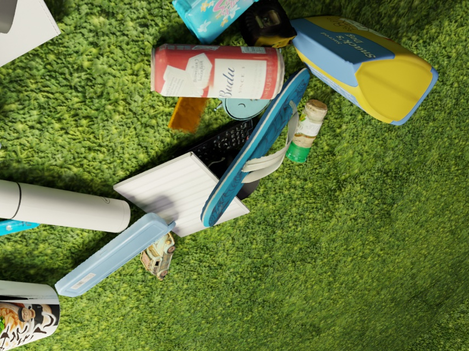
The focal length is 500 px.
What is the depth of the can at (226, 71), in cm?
65.4
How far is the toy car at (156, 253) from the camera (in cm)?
91.3
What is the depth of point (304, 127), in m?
0.86
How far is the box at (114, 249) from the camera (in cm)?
83.8
